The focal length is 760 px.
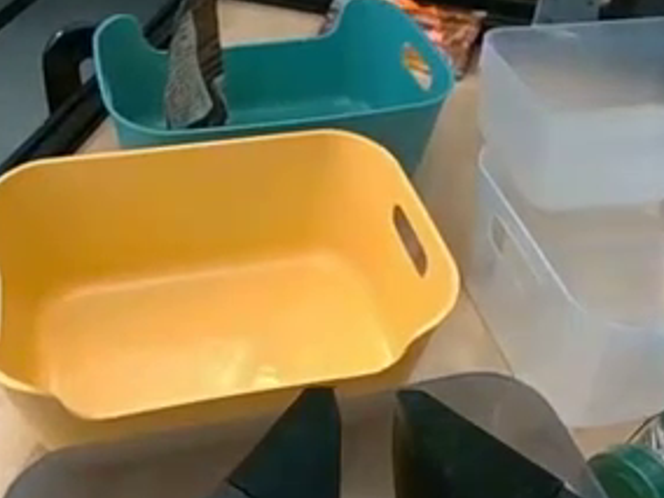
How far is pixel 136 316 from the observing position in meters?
0.40

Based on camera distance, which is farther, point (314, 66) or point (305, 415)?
point (314, 66)

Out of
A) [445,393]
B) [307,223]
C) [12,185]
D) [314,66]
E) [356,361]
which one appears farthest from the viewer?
[314,66]

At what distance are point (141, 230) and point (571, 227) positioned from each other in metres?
0.27

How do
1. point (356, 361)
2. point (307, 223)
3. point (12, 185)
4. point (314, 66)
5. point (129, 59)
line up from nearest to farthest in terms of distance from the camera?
point (12, 185), point (356, 361), point (307, 223), point (129, 59), point (314, 66)

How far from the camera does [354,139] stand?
40.4 centimetres

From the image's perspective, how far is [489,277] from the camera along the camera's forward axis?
422mm

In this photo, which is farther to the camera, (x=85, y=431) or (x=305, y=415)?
(x=85, y=431)

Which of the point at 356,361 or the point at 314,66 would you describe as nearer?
the point at 356,361

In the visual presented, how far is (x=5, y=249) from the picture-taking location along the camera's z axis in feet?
1.17

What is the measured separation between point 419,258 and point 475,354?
7.4 centimetres

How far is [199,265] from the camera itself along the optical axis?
0.43m

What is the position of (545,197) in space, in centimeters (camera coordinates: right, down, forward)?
(13.9, -3.3, 51.0)

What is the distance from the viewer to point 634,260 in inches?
18.63

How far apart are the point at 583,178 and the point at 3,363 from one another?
0.38 m

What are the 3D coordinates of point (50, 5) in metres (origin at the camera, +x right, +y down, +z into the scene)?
(-0.962, -0.827, 2.555)

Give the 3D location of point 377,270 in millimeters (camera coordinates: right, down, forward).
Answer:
(24, 12, 411)

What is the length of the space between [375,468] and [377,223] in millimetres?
134

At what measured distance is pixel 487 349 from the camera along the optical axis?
1.346 ft

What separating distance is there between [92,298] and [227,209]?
0.292 feet

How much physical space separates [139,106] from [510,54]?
26.6cm

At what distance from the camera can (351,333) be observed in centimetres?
40.6

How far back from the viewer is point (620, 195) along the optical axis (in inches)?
20.41
